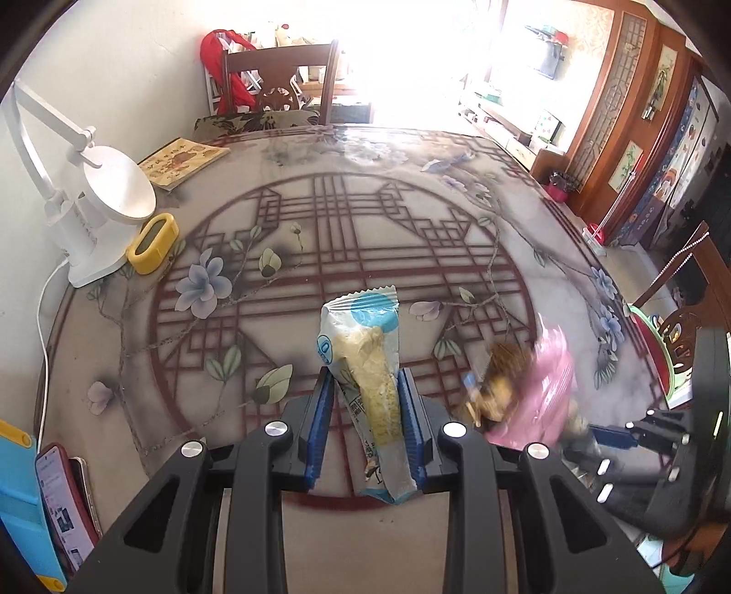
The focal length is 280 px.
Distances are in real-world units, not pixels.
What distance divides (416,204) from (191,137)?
0.821m

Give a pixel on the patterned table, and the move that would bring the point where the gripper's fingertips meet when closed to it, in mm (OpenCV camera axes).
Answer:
[347,215], offset (-22, -152, 211)

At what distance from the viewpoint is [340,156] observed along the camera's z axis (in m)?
0.437

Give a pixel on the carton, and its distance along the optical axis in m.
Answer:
(503, 370), 0.234 m

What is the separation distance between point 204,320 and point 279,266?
0.097 m

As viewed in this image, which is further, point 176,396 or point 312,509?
point 176,396

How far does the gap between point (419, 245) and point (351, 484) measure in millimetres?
261

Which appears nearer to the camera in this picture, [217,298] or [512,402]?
[512,402]

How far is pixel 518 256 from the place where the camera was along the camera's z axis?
13.18 inches

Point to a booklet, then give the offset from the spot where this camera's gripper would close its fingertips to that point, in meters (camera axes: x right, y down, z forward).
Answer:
[183, 160], offset (-0.362, -0.328, 0.284)

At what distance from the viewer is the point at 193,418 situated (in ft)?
0.621

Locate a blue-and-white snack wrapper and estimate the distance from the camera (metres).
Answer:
(366,366), 0.103 metres

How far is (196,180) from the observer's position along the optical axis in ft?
1.249

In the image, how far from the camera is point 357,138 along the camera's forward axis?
49.4cm

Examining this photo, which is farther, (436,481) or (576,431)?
(576,431)

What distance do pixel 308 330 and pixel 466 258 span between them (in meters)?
0.202

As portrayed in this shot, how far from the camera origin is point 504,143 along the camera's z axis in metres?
2.326

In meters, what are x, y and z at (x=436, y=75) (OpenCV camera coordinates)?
(1.138, -3.763, 3.281)

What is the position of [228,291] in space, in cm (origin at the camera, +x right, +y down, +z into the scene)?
(-14.0, -1.7, 26.2)

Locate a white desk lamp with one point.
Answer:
(92, 206)

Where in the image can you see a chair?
(283,78)

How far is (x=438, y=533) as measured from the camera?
0.157 meters

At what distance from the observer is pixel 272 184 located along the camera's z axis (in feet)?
1.228
